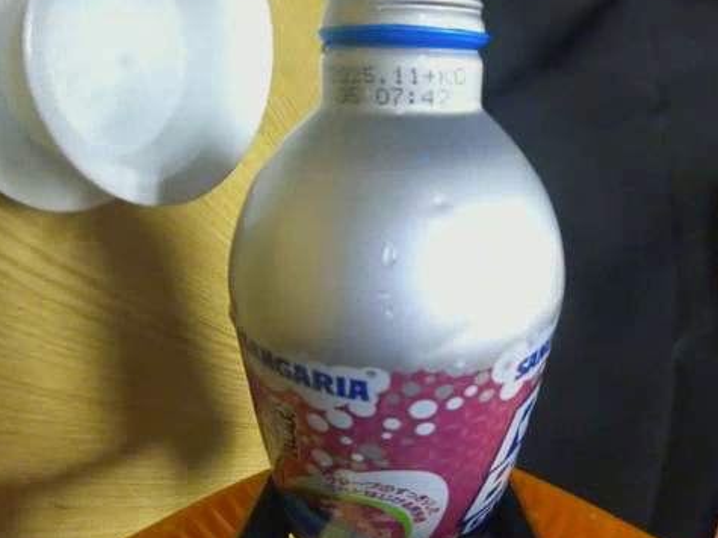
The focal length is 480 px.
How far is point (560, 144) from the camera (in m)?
0.616
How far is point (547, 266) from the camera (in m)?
0.081
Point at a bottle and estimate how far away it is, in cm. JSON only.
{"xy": [396, 241], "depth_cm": 7.0}
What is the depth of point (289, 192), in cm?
7.7
